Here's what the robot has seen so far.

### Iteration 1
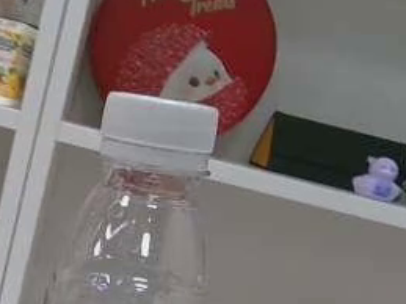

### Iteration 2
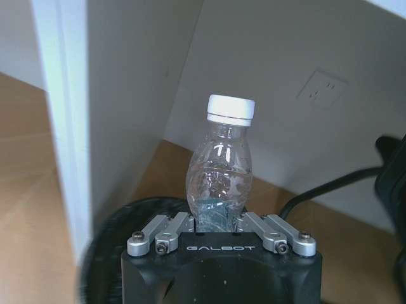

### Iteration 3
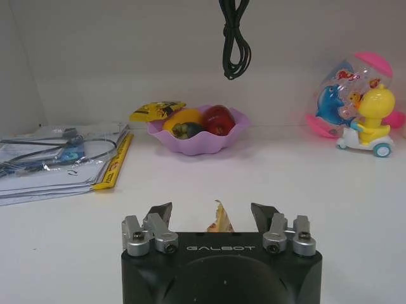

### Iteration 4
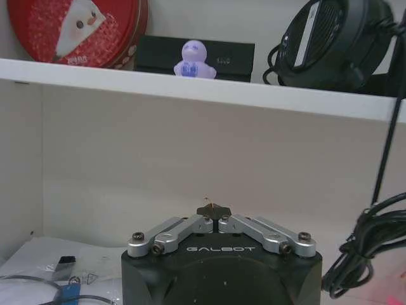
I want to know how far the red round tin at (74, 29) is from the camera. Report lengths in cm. 37.7 cm.
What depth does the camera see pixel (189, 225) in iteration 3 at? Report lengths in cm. 30.7 cm.
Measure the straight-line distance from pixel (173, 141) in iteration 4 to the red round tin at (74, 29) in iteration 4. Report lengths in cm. 23.7 cm.
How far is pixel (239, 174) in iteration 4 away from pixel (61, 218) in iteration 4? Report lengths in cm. 39.3 cm.
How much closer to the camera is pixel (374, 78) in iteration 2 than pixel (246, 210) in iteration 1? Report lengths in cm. 25.7 cm.
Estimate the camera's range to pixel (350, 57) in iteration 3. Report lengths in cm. 50.0 cm.
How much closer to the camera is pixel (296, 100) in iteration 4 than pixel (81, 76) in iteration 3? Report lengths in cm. 42.7 cm.
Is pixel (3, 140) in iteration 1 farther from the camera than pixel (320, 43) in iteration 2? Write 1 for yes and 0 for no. 1
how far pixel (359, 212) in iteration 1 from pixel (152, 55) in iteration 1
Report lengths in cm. 29.1 cm.
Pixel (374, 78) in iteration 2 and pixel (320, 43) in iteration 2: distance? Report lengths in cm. 16.5 cm.
